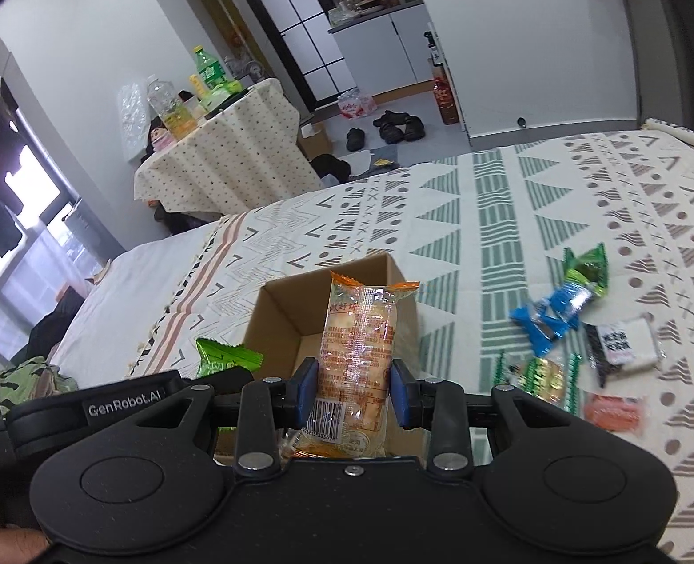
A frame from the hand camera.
cardboard box pixel	(x=301, y=313)
the orange packet @ (x=358, y=349) distance from lens	0.13 m
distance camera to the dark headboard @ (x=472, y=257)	can't see any dark headboard
measured depth of the point at (x=463, y=382)	0.29 m
